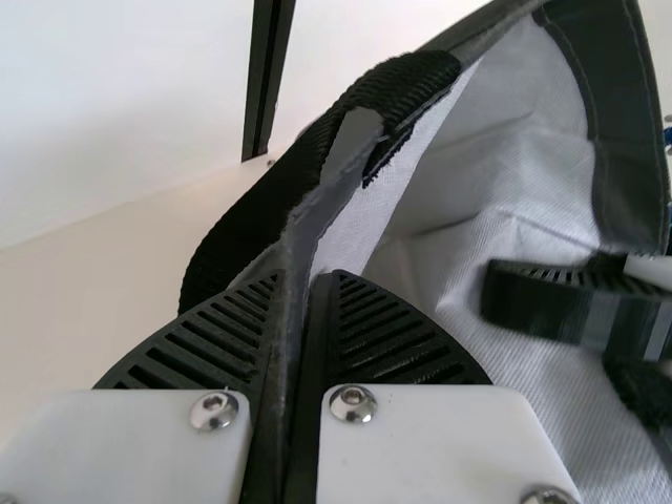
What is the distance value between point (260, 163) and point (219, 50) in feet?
0.631

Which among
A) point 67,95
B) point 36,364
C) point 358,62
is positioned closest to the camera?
point 67,95

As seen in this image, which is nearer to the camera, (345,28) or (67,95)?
(67,95)

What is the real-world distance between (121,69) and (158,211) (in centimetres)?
19.1

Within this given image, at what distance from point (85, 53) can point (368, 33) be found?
290mm

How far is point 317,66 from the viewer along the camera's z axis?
18.05 inches

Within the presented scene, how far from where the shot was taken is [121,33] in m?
0.300

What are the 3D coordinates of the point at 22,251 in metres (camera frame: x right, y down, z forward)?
(-0.329, 0.006, 0.426)

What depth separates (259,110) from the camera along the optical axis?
1.530 feet

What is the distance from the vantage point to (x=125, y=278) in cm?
44.2

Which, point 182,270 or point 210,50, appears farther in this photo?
point 182,270

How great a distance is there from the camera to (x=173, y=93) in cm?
37.7

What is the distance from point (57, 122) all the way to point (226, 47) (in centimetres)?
15.5

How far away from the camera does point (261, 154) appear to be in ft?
1.809

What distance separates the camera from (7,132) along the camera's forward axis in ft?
1.040

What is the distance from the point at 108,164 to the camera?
0.405 m

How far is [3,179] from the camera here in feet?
1.149

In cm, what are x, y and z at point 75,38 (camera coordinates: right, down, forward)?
(-18.4, -14.6, 28.5)

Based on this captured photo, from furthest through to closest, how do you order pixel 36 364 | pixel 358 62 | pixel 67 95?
pixel 358 62 > pixel 36 364 > pixel 67 95

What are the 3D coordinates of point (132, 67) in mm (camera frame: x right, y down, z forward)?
(-165, -144, 329)

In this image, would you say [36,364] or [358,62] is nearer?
[36,364]

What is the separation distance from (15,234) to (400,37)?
0.484 meters

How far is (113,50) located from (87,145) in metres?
0.102
